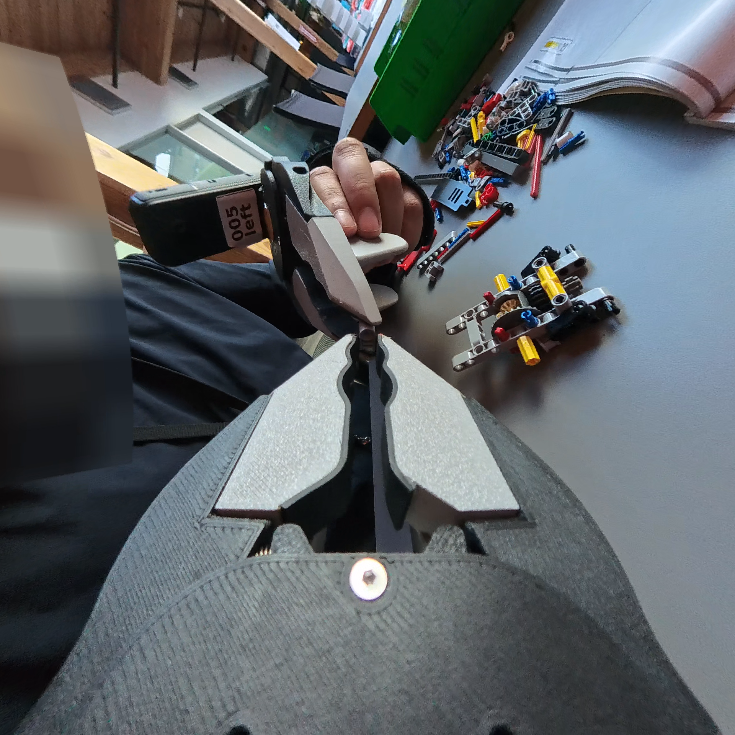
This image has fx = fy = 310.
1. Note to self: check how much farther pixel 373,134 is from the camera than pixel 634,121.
57.0cm
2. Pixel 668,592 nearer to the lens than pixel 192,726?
no
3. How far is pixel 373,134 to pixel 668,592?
91.6cm
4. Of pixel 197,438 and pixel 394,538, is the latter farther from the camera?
no
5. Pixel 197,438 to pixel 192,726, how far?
30.7cm
